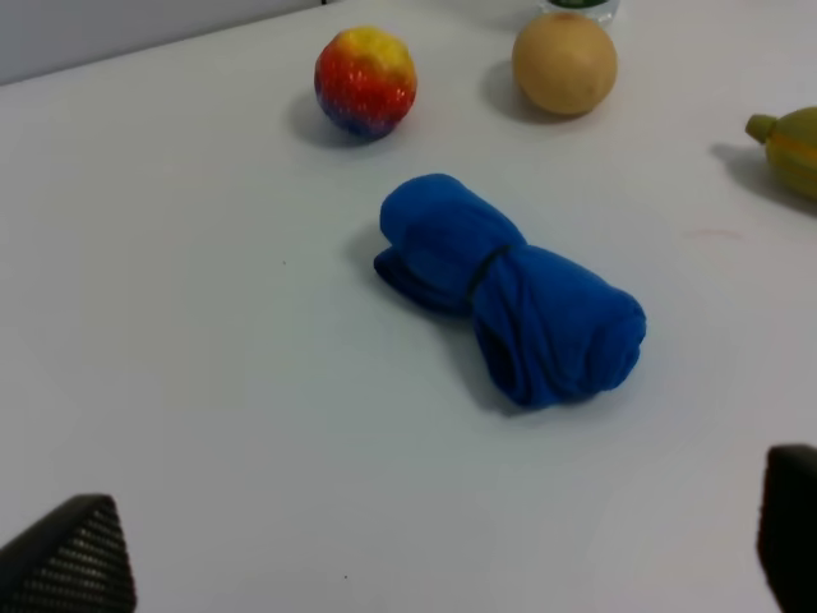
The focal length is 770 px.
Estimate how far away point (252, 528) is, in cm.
39.5
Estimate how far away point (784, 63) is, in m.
0.58
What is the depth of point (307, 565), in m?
0.38
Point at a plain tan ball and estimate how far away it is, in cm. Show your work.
Pixel: (563, 60)
Endpoints: (513, 65), (617, 65)
Size in pixels = 617 - 513 = 104 px
Real size ≈ 7.0 cm
Distance = focal length * real size / size in pixels = 770 * 7.0 / 104 = 51.8 cm
